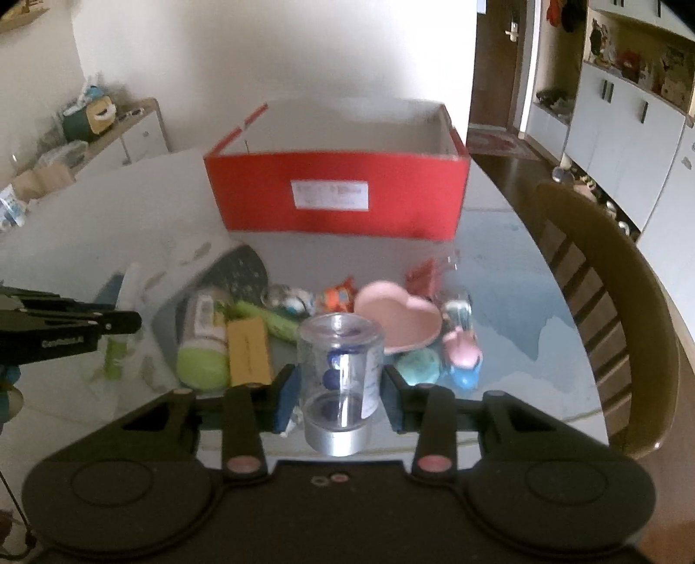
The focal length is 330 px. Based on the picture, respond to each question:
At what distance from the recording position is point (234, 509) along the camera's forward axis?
47 millimetres

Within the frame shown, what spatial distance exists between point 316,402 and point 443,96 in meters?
1.26

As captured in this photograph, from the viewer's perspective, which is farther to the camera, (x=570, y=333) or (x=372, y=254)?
(x=372, y=254)

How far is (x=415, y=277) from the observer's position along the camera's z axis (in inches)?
11.48

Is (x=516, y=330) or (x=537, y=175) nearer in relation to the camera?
(x=516, y=330)

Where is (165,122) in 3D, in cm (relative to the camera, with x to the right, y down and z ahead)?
(-71.2, -70.6, 103.8)

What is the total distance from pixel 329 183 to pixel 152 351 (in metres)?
0.23

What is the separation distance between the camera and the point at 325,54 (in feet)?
2.96

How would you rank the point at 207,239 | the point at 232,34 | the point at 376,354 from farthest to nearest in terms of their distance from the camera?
the point at 232,34
the point at 207,239
the point at 376,354

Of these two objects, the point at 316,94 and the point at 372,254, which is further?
the point at 316,94

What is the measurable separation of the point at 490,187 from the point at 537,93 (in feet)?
8.42

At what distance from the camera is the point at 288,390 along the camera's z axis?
0.12 metres

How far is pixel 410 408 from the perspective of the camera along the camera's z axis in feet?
0.34

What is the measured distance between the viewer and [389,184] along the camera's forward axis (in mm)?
291

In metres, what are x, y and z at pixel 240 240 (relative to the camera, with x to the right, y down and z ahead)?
(-0.116, -0.065, 0.360)

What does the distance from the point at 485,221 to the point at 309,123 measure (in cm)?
29.2

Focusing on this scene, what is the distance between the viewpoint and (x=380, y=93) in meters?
1.02

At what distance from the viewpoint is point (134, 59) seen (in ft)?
2.62

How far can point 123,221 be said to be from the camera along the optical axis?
42.4 centimetres

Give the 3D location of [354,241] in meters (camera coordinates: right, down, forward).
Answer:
(0.015, -0.058, 0.344)

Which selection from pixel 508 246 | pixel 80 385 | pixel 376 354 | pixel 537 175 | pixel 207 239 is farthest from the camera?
pixel 537 175

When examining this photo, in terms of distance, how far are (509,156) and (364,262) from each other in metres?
2.36

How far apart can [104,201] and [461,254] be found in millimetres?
626
